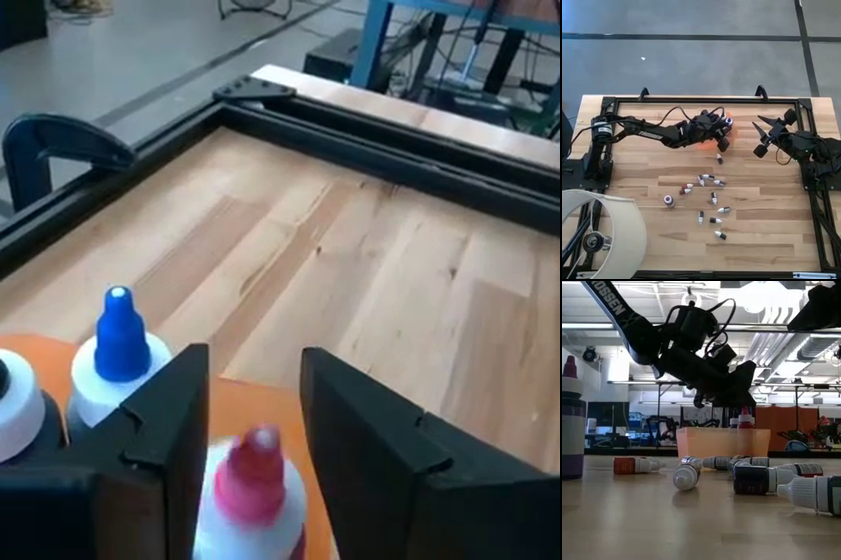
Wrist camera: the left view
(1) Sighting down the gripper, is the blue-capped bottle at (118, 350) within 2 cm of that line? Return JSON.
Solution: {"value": false}
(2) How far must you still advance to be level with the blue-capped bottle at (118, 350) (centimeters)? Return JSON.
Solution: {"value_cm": 1.9}
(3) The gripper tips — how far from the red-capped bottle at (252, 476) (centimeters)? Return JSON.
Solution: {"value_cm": 2.2}
